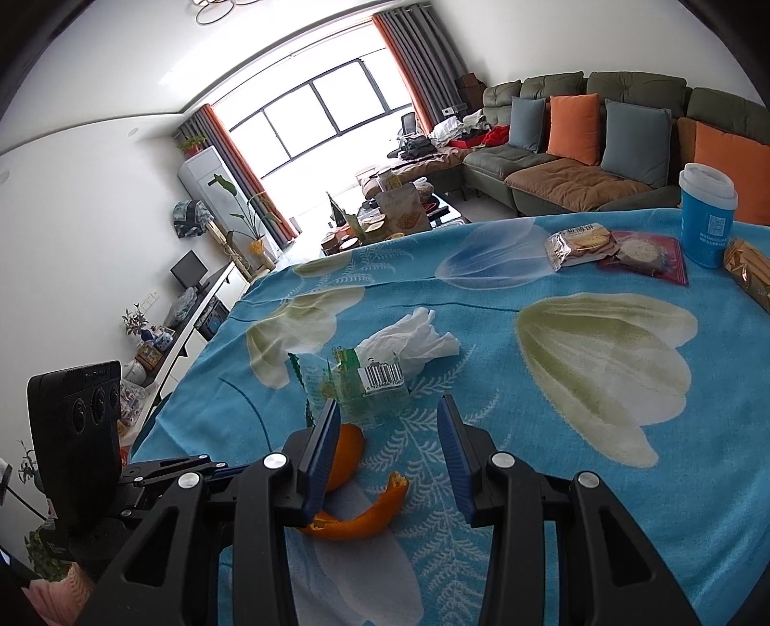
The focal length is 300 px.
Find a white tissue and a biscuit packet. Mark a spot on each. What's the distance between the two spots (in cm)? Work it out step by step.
White tissue: pixel (413, 337), depth: about 18.2 cm
Biscuit packet: pixel (583, 244), depth: about 19.0 cm
Difference across the image: about 15.9 cm
Depth difference = 19.0 - 18.2 = 0.8 cm
Total distance = sqrt(difference across the image^2 + depth difference^2) = sqrt(15.9^2 + 0.8^2) = 15.9 cm
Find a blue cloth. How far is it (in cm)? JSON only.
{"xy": [250, 400], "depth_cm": 25.2}
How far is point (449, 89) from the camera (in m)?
2.506
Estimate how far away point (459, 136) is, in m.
2.204
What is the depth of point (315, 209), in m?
4.249
